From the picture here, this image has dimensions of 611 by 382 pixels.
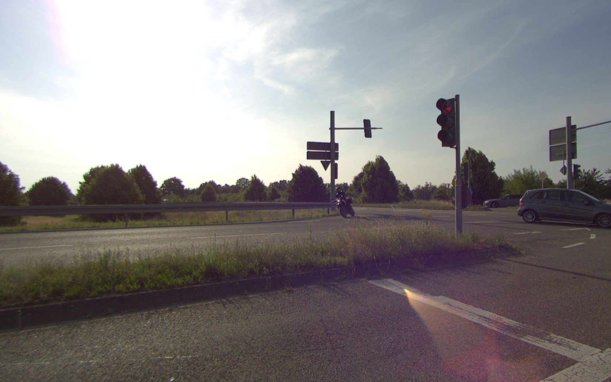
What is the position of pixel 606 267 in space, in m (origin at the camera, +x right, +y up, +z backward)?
(5.82, -1.42, -6.73)

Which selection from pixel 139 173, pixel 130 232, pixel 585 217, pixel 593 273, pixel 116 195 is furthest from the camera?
pixel 139 173

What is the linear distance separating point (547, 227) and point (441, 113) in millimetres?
8263

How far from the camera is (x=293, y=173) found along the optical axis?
67.5 m

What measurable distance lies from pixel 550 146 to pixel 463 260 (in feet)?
97.9

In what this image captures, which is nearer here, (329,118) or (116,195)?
(329,118)

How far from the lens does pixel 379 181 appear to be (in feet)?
181

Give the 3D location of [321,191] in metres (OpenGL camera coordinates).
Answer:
(2.94, -0.12, -65.99)

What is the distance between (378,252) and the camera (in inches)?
271

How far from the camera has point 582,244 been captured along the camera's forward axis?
9.42 meters

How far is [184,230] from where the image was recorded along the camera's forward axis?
1194 centimetres

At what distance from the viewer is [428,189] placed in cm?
7163

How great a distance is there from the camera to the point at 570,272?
6305 millimetres

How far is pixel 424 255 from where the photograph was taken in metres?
7.16

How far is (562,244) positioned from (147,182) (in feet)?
187

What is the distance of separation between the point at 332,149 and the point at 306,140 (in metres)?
2.17

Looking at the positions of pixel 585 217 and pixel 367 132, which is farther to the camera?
pixel 367 132

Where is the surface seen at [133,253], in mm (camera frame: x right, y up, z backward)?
(-3696, -1296, -7959)

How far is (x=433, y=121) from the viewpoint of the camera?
8.78 meters

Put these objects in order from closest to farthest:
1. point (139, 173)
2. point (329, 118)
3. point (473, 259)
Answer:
1. point (473, 259)
2. point (329, 118)
3. point (139, 173)

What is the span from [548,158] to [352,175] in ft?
141

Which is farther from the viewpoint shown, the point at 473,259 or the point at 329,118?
the point at 329,118

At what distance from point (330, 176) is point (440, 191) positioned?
48.7 metres
